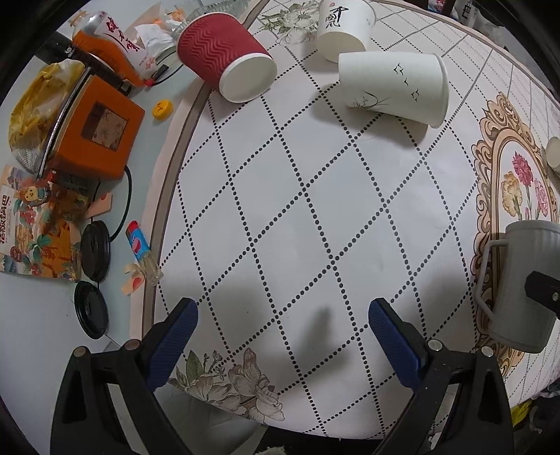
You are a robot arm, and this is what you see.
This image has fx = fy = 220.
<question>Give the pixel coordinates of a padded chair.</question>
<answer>padded chair not visible</answer>
<question>Work out how far the red ribbed paper cup is from the camera's viewpoint. Measure in mm. Leave out the unit.</question>
<answer>140</answer>
<question>the depth at the point at (145, 384), in mm? Leave out the unit.</question>
<answer>46</answer>
<question>Locate the yellow cap with one point.</question>
<answer>(162, 109)</answer>
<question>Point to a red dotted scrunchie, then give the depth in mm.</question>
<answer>red dotted scrunchie not found</answer>
